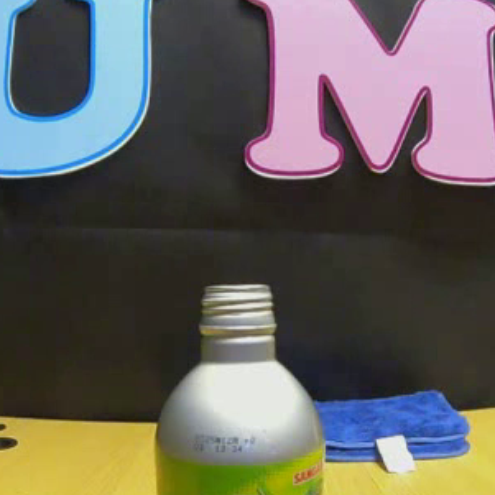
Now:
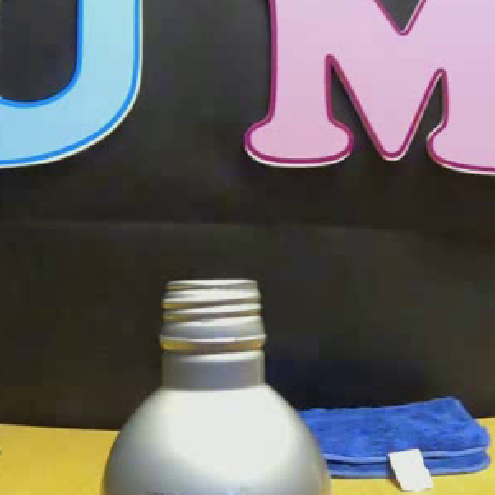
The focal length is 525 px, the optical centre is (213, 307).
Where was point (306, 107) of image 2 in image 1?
[301, 123]
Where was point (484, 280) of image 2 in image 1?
[464, 282]
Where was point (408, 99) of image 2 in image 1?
[395, 115]
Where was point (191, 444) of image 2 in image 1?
[224, 403]
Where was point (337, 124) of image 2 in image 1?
[329, 138]
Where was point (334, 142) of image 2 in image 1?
[326, 155]
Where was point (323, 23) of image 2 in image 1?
[317, 45]
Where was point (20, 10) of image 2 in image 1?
[35, 28]
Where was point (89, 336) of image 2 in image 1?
[100, 334]
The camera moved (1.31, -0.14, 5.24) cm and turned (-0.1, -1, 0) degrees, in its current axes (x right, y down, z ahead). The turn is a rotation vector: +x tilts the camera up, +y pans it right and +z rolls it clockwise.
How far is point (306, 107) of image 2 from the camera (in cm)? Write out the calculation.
Match in image 1: (301, 123)
Lens distortion: too large to triangulate
Depth by eye ≈ 52.0 cm
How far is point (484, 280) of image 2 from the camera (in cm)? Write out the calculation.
Match in image 1: (464, 282)
Lens distortion: too large to triangulate
Depth by eye ≈ 57.2 cm
